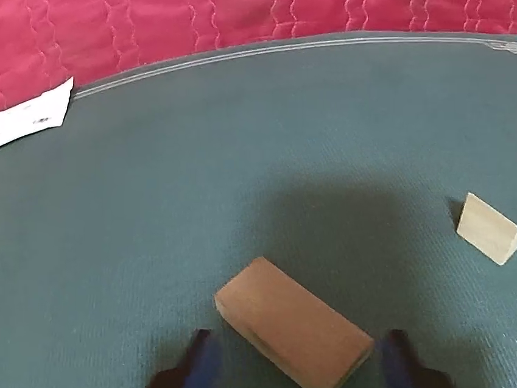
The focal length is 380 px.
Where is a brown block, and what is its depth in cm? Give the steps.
Location: (295, 329)
Edges: (266, 355), (315, 296)
Size in pixels = sqrt((315 - 266)**2 + (355 - 296)**2) = 77 px
Physical size ~ 2.9 cm
Distance = focal length * physical size / size in pixels = 380 * 2.9 / 77 = 14.3 cm
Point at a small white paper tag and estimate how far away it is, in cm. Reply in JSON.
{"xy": [42, 112], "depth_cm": 31.2}
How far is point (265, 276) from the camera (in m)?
0.148
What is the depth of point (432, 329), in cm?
14.6
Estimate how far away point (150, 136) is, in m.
0.262
